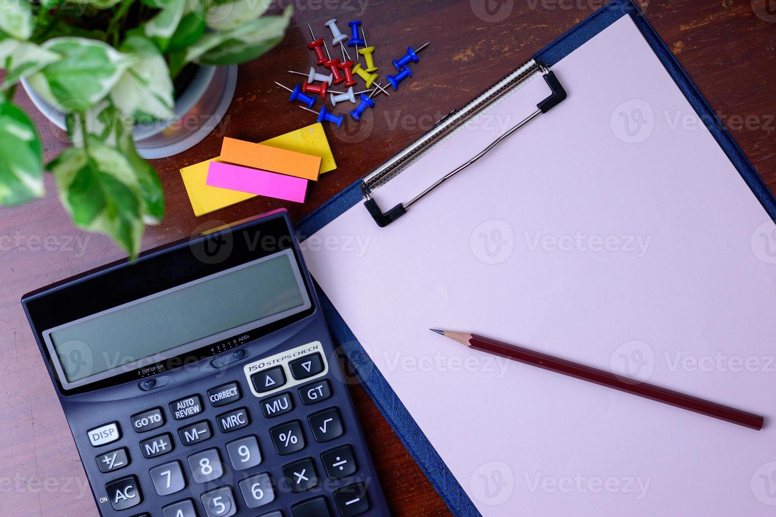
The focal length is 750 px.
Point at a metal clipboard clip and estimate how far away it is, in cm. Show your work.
Pixel: (449, 131)
Opposite edges: (364, 204), (550, 70)
Size in the image = sqrt((550 - 364)**2 + (204 - 70)**2) = 229 px
Physical size ~ 12.3 cm
Distance = focal length * physical size / size in the image = 750 * 12.3 / 229 = 40.3 cm
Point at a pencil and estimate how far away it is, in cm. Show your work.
Pixel: (605, 380)
Opposite edges: (431, 328), (761, 424)
Size in the image = sqrt((761 - 431)**2 + (424 - 328)**2) = 344 px
Physical size ~ 18.6 cm
Distance = focal length * physical size / size in the image = 750 * 18.6 / 344 = 40.6 cm
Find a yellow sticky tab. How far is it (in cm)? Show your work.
Pixel: (227, 196)
Opposite edges: (188, 196), (325, 139)
Size in the image = sqrt((325 - 188)**2 + (196 - 139)**2) = 148 px
Physical size ~ 7.8 cm
Distance = focal length * physical size / size in the image = 750 * 7.8 / 148 = 39.5 cm
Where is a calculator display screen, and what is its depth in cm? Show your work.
Pixel: (178, 319)
Opposite edges: (54, 361), (301, 277)
Size in the image = sqrt((301 - 54)**2 + (361 - 277)**2) = 261 px
Physical size ~ 13.0 cm
Distance = focal length * physical size / size in the image = 750 * 13.0 / 261 = 37.4 cm
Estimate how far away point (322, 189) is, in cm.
40.5
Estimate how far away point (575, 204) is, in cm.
41.3
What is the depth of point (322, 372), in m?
0.38
